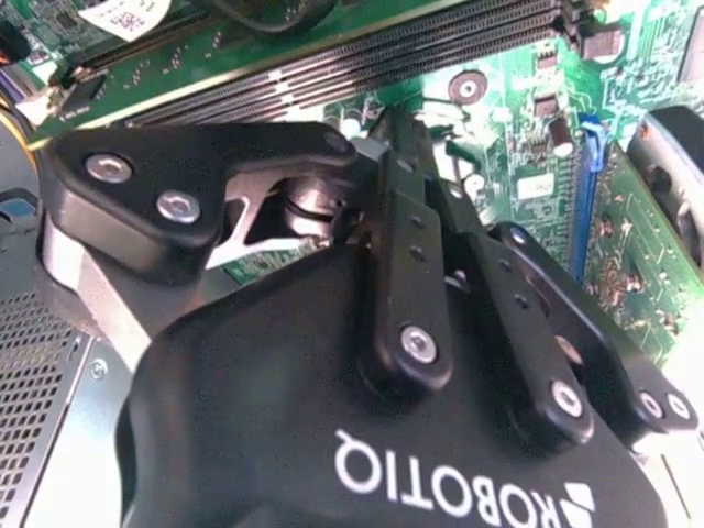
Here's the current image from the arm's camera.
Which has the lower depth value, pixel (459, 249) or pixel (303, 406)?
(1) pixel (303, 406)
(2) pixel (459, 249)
1
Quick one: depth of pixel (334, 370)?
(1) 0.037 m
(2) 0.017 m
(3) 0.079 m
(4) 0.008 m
3
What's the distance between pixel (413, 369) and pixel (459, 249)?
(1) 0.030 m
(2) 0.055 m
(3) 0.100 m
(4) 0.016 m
2
